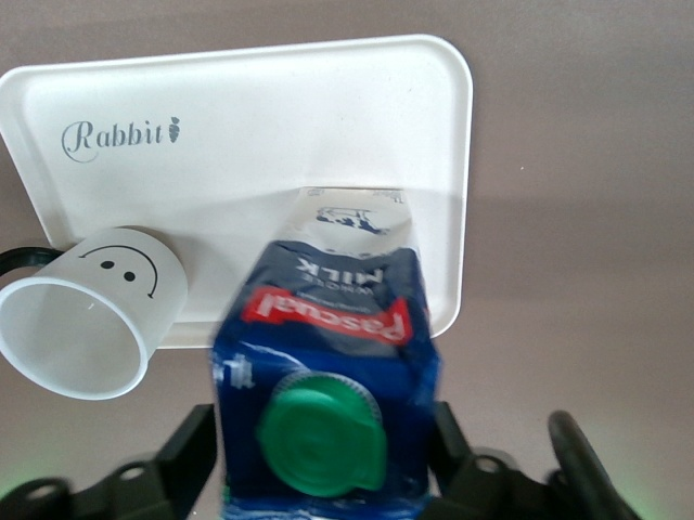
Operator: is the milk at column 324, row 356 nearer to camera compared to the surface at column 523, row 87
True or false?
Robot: True.
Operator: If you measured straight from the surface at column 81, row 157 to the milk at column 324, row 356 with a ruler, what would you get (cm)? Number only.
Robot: 26.5
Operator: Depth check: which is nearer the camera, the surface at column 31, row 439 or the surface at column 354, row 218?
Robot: surface at column 354, row 218
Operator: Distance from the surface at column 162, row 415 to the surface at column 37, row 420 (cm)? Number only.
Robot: 13.2
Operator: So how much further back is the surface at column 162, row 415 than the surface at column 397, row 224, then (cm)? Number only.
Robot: 16.7
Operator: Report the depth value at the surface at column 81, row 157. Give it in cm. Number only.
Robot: 28.9
